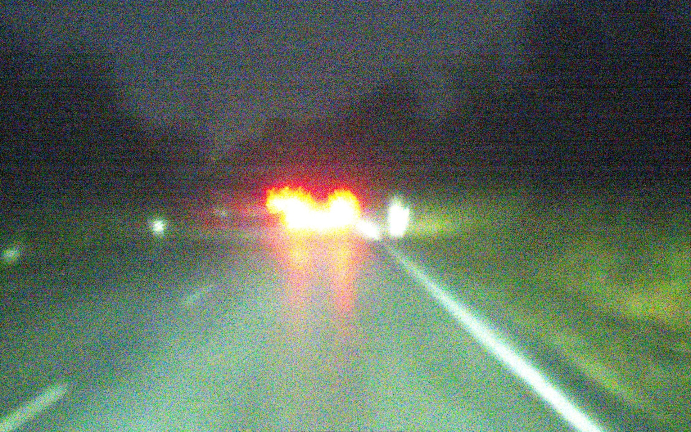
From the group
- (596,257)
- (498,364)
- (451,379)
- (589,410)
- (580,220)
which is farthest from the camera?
(580,220)

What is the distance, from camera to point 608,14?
35362 mm

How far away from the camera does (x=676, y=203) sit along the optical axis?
2628cm

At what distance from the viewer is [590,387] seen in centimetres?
994

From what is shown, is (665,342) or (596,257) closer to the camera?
(665,342)

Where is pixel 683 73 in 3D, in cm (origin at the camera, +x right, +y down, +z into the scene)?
(852, -343, 3083)

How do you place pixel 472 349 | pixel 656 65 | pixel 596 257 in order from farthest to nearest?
1. pixel 656 65
2. pixel 596 257
3. pixel 472 349

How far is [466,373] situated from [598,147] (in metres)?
26.9

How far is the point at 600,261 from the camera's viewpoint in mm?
25304

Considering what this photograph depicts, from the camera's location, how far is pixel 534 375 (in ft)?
33.8

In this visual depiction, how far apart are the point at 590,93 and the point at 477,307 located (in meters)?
21.3

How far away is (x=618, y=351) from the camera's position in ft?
39.3

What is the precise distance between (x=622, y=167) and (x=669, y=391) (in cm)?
2508

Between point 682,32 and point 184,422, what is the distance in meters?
27.7

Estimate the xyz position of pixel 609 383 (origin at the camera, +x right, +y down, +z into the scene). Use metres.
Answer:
(2.10, 1.35, 9.74)

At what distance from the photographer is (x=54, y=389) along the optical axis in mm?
9563

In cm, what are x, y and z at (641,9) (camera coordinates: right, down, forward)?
(847, -570, 3500)

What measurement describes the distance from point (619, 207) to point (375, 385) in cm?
2223

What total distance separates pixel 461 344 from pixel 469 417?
357 centimetres

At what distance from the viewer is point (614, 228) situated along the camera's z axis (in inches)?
1105

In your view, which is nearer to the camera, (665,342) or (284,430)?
(284,430)

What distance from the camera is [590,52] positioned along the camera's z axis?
36.7 metres
